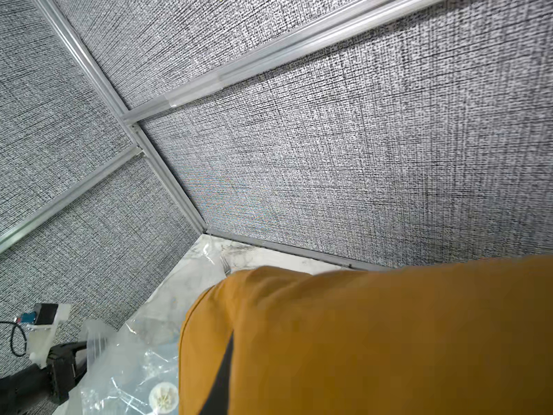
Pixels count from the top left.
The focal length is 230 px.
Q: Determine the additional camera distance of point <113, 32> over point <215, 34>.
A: around 0.122 metres
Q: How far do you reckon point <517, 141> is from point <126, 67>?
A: around 0.808 metres
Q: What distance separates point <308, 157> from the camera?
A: around 0.483 metres
